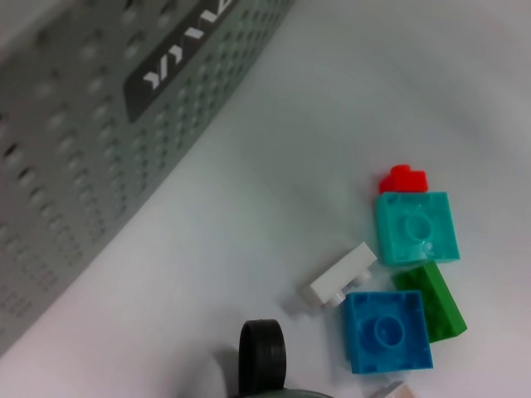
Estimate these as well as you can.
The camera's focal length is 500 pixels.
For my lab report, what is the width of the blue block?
About 3.4 cm.
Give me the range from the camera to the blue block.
About 20.9 cm.
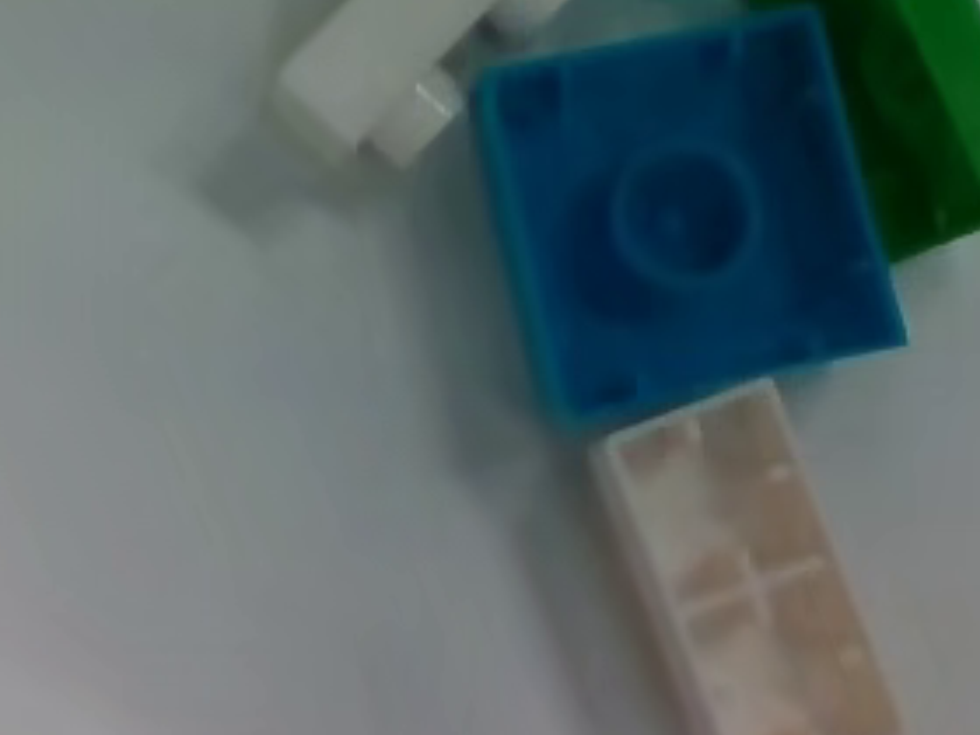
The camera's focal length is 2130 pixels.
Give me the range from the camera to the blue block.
About 19.0 cm.
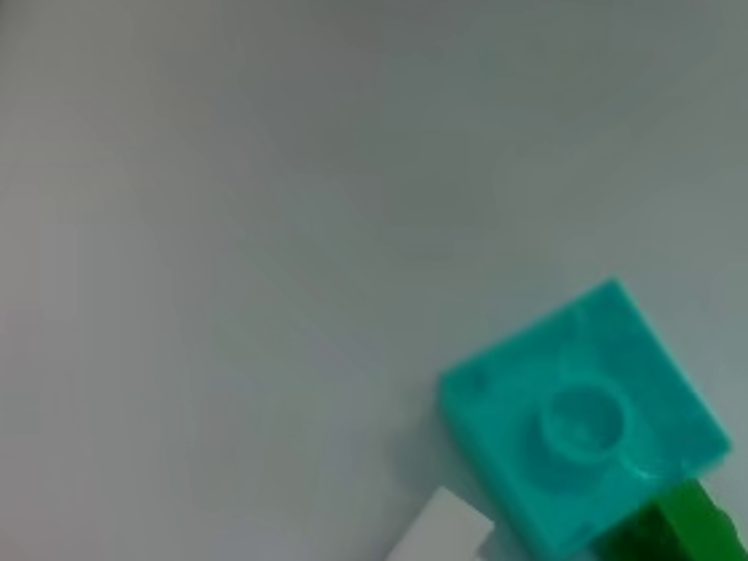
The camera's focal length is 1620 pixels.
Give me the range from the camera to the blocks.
About 23.7 cm.
